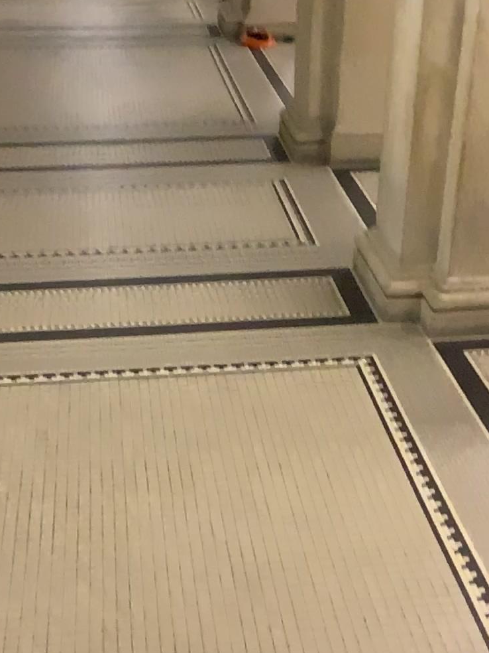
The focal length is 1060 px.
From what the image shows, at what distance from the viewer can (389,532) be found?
3.82 meters

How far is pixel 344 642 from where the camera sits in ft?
10.9

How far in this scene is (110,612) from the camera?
11.3ft

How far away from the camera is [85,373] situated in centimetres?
476

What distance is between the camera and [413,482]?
13.4 ft

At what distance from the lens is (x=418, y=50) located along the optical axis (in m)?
4.81

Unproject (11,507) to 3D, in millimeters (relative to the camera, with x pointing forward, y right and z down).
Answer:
(3936, -873, 678)

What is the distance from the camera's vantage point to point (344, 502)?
398 cm

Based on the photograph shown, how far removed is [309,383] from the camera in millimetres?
4768

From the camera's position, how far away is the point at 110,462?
419 cm
